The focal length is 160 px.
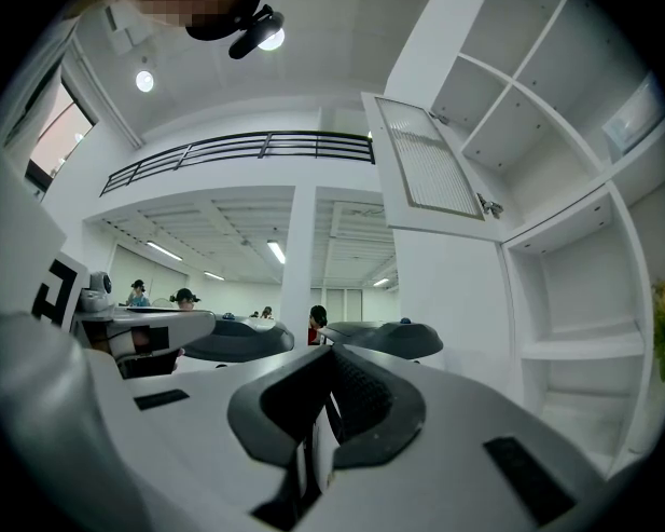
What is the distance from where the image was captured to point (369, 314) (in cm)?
576.2

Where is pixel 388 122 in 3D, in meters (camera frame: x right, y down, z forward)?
(0.168, -0.429, 0.380)

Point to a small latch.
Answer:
(489, 206)

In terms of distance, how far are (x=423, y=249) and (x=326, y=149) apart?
1.984 meters

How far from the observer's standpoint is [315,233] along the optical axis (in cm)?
282.2

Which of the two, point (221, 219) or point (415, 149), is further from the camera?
point (221, 219)

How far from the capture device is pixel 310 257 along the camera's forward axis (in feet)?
4.606

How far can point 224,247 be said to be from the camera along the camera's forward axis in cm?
355.3

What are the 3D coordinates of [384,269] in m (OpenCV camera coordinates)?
(1.524, 0.097, 4.686)

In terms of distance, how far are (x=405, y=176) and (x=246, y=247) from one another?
12.230 ft

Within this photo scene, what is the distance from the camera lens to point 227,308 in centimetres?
513.9

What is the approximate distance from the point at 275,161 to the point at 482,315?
2.203 meters

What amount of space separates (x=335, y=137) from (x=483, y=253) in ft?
8.446

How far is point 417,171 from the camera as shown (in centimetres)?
31.7

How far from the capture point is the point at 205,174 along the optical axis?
154.8cm

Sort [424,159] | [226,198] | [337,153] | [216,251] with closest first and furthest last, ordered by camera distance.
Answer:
[424,159], [226,198], [337,153], [216,251]

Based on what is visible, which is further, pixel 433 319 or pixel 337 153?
pixel 337 153

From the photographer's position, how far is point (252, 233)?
299.2cm
